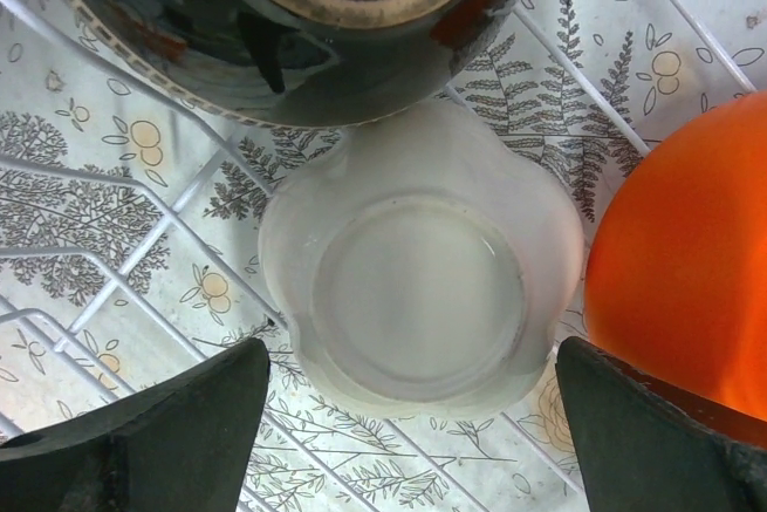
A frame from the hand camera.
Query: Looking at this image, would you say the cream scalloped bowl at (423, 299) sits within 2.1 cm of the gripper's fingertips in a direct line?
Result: no
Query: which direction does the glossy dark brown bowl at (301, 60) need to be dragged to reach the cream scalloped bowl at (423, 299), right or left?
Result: right
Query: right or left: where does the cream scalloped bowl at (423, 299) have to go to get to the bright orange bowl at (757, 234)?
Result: right
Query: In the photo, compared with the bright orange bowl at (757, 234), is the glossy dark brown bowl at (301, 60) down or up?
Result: up
